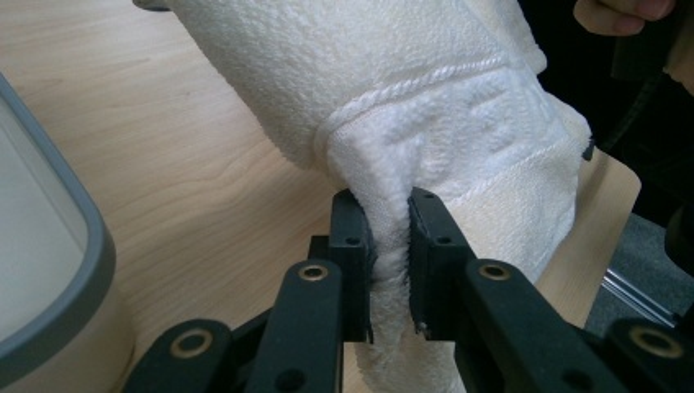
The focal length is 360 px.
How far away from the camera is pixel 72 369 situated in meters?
0.131

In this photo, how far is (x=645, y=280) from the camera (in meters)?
1.179

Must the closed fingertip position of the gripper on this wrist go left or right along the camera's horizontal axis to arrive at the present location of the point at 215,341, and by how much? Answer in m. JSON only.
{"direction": "left", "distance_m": 0.030}

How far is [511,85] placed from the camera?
0.129 meters

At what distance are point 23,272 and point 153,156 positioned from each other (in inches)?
4.07

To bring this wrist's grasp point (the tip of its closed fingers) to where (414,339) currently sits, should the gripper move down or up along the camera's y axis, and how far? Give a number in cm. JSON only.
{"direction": "down", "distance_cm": 3.0}

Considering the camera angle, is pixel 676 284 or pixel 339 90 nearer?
pixel 339 90

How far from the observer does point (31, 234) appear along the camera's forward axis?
19.9cm

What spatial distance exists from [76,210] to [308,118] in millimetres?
98

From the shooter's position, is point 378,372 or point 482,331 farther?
point 378,372

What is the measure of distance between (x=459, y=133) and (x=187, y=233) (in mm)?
182

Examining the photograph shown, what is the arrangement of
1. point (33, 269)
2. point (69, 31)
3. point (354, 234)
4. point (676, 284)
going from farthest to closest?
point (676, 284), point (69, 31), point (33, 269), point (354, 234)

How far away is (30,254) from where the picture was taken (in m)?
0.192

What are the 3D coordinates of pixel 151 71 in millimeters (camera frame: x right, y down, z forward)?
(-177, -113, 318)

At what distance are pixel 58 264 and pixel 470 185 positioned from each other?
0.216 meters

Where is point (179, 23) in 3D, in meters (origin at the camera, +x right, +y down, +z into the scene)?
(-0.181, -0.186, 0.379)

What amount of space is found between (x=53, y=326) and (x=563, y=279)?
296mm

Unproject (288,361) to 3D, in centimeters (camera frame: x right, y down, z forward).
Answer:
(-0.8, 2.3, 5.0)

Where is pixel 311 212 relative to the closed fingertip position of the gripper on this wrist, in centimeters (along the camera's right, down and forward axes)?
(-3.5, 0.3, 14.1)

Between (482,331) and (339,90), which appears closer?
(482,331)

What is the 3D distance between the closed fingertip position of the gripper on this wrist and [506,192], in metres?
0.044

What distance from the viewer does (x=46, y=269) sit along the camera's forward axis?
0.189m

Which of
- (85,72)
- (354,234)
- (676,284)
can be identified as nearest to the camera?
(354,234)

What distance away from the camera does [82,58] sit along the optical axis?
31.0 cm

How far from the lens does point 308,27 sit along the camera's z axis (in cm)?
8.8

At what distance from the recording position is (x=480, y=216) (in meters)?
0.107

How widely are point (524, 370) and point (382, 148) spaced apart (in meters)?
0.058
